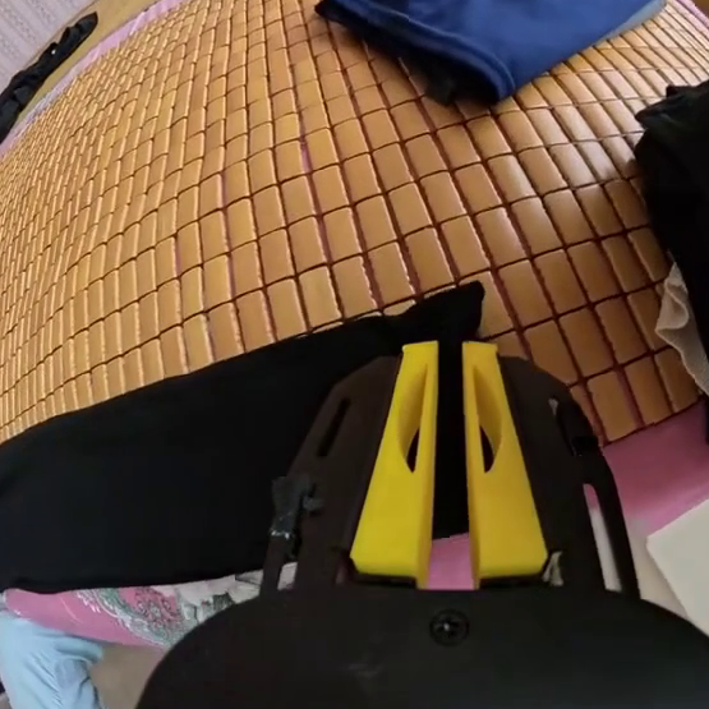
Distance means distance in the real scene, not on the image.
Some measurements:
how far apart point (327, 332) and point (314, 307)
~2.1 cm
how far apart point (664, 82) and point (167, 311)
~50.5 cm
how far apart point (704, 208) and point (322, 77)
~33.9 cm
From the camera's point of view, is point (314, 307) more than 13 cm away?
yes
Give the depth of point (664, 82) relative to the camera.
~19.6 cm
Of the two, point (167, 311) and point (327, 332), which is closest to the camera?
point (327, 332)
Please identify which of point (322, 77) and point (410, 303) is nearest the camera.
point (410, 303)
